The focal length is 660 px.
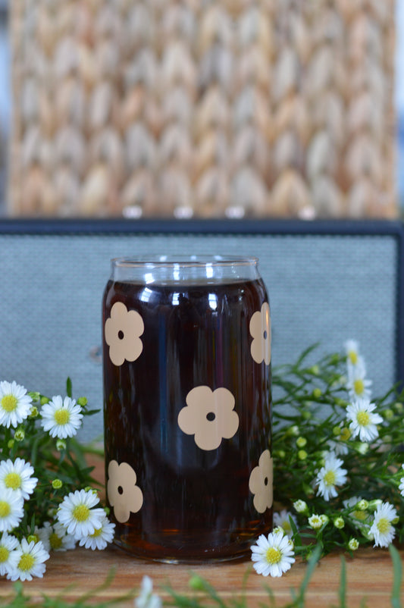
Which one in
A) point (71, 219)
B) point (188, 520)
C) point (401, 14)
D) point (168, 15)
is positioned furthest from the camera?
point (401, 14)

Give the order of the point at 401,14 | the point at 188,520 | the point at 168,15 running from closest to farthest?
the point at 188,520, the point at 168,15, the point at 401,14

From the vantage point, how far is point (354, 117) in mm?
691

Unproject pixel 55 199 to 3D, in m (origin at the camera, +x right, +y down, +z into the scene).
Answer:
(-0.15, -0.11, 0.69)

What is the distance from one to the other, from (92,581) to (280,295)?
0.31m

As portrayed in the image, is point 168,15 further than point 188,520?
Yes

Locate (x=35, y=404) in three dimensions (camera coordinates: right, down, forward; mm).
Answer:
(-108, 65, 430)

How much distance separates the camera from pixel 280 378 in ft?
1.73

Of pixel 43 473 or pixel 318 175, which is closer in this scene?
pixel 43 473

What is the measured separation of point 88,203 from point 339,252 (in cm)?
27

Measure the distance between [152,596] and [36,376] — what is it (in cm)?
32

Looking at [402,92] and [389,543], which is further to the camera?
[402,92]

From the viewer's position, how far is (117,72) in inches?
27.1

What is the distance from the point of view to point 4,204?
1005 millimetres

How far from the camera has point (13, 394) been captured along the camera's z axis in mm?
372

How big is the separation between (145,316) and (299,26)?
1.52 feet

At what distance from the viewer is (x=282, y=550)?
1.16ft

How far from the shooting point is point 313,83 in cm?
69

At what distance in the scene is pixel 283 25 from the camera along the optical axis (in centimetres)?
69

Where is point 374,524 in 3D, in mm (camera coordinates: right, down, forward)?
(96, 122, 368)

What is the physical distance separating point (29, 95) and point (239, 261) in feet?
1.43

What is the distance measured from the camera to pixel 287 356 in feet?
1.91

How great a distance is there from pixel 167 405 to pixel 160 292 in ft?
0.20
